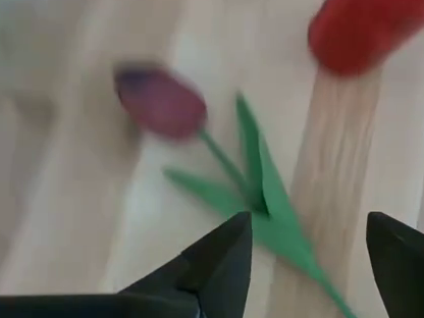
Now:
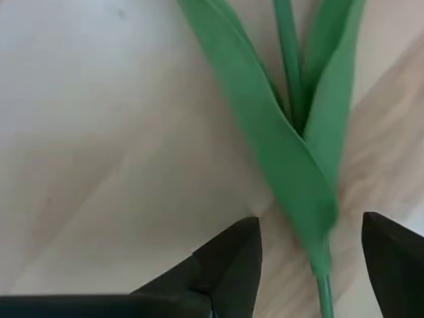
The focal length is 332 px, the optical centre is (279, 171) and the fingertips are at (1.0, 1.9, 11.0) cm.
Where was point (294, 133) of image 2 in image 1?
[260, 212]
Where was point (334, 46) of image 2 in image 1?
[260, 166]
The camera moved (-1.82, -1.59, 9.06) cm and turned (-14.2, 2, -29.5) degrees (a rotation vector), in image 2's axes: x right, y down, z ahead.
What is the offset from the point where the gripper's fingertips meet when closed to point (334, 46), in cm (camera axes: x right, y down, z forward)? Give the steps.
Same point in image 1: (260, 166)
Lens distortion: small
Corrected for the turn = (260, 166) rotated by (14.2, -2, 29.5) degrees = (274, 73)
Shift in x = 274 - 334 = -60 px
Pixels from centre = 274 - 279 = -5 px
Depth = (focal length · move right - pixels from centre · move ahead) / shift = (332 · (-1.82) - (-5) · 9.06) / (-60) = (-604.24 - (-45.3)) / (-60) = -558.94 / (-60) = 9.3 cm
Right of the camera = (x - centre x) · depth / focal length = (334 - 279) · 9.3 / 332 = 1.5 cm
Down from the camera = (y - centre y) · depth / focal length = (46 - 171) · 9.3 / 332 = -3.5 cm
Offset = (right, down, depth) - fingertips = (1.5, -3.5, 9.3) - (1.0, 1.9, 11.0) = (0.5, -5.4, -1.7) cm
Is that point where the fingertips would close? no
